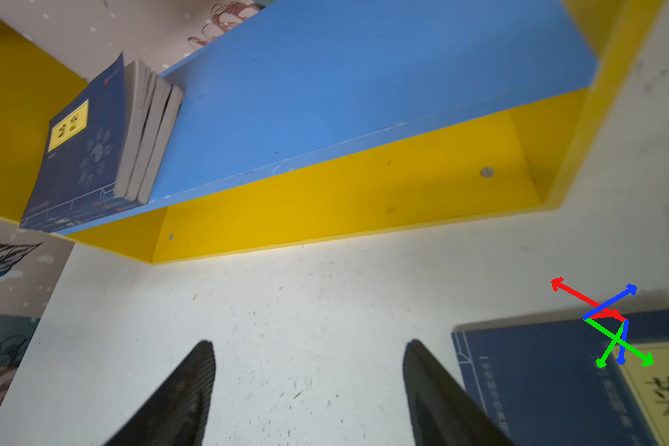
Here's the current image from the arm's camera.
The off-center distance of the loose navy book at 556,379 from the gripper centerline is 6.2 inches to the right.
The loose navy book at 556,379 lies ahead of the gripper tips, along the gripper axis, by 1.8 inches.
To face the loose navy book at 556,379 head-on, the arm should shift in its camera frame down.
